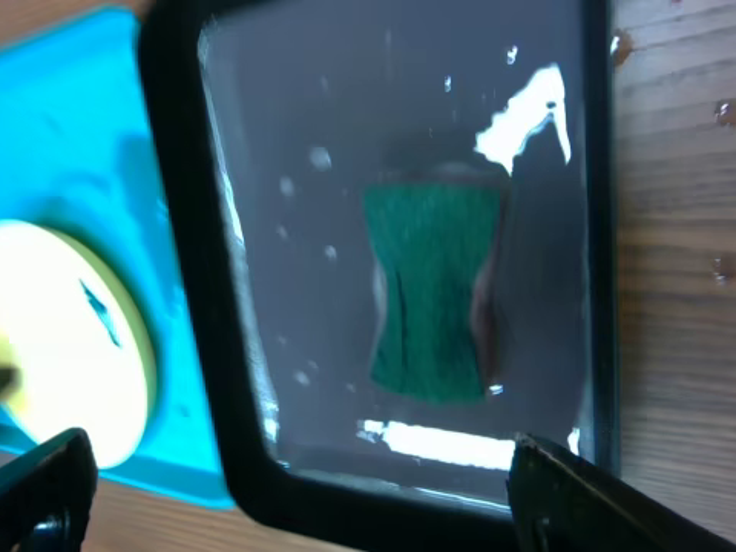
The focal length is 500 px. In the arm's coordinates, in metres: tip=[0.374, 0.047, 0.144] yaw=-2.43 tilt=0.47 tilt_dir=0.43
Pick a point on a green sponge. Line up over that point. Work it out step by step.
Green sponge: at (430, 292)
Spot straight below the gripper: (436, 279)
Offset right in the image ~ -0.002 m
Offset up in the image ~ -0.006 m
Image right, in the arm's axes = (cos(yaw), sin(yaw)) = (cos(-2.43), sin(-2.43)) = (-0.757, -0.653)
Image up, in the arm's axes = (-sin(yaw), cos(yaw)) = (0.653, -0.757)
Move = offset right * image right + offset up * image up = -0.002 * (-0.757, -0.653) + (-0.006) * (0.653, -0.757) = (-0.002, 0.006) m
New position = tip + move = (0.374, 0.047) + (-0.002, 0.006) = (0.372, 0.053) m
Length of the move = sqrt((-0.002)**2 + 0.006**2) = 0.006 m
Lined up to begin with (within 0.02 m)? 0.006 < 0.02, so yes
